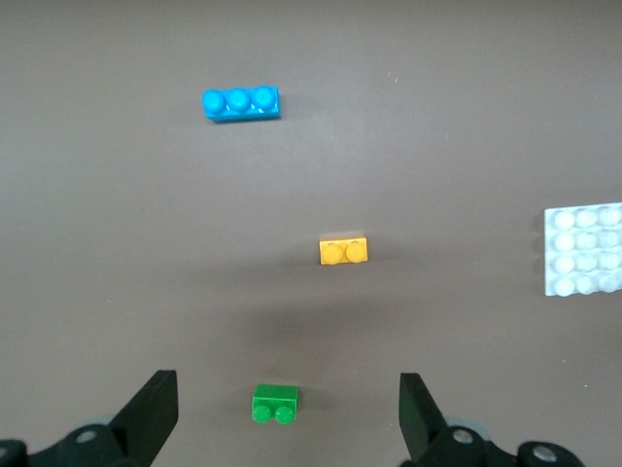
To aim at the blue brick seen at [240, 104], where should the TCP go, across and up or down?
8.1 cm left; 19.9 cm up

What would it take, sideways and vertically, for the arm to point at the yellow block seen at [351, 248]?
5.9 cm right; 1.8 cm up

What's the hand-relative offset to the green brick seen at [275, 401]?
4.5 cm left; 19.9 cm down; 34.8 cm forward

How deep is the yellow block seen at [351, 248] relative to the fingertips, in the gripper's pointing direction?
roughly 33.7 cm

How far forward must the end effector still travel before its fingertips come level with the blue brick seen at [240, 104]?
roughly 31.5 cm

